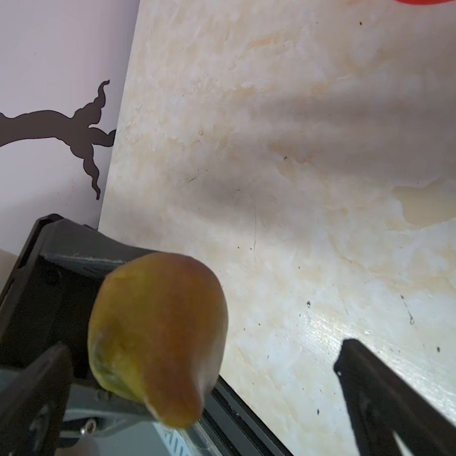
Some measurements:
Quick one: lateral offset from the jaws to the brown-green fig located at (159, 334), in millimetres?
16 mm to the left
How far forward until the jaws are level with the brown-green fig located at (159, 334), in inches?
0.3 in
